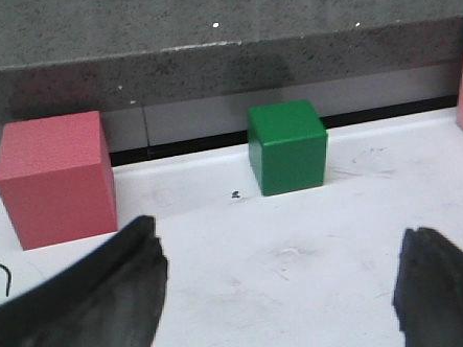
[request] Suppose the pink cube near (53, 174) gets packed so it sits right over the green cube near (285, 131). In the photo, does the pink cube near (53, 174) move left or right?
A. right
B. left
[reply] A
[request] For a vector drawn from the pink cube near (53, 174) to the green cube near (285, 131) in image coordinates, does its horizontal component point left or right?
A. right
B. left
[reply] A
